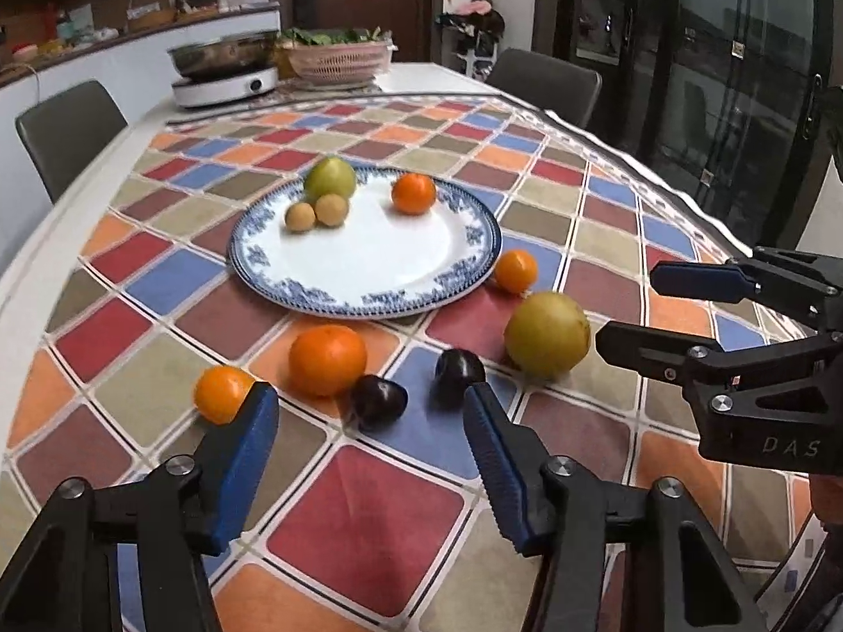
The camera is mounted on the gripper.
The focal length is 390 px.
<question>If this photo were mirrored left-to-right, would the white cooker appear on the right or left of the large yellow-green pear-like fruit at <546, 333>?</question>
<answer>Right.</answer>
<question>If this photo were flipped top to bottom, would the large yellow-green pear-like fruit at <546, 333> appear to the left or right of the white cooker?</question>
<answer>Right.</answer>
